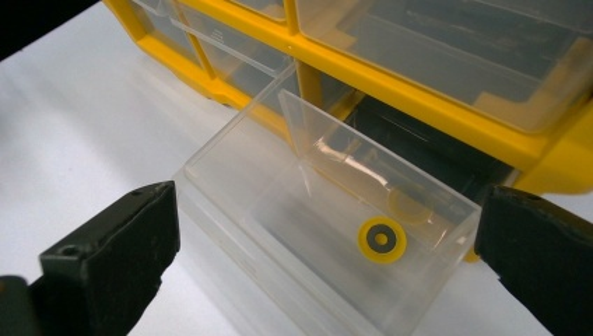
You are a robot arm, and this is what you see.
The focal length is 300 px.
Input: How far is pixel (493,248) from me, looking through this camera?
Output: Estimated at 78 millimetres.
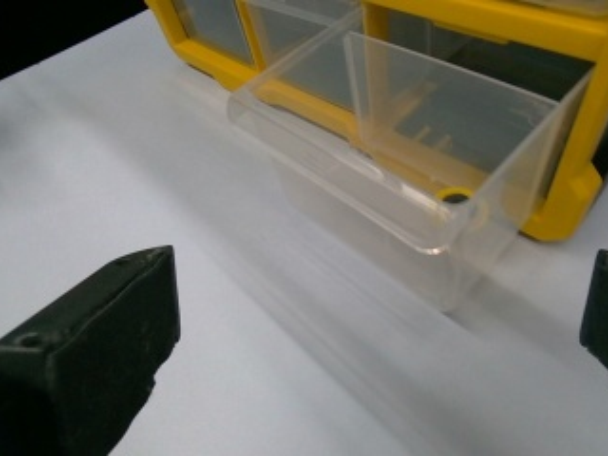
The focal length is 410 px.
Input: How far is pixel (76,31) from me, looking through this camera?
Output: Estimated at 543 millimetres.
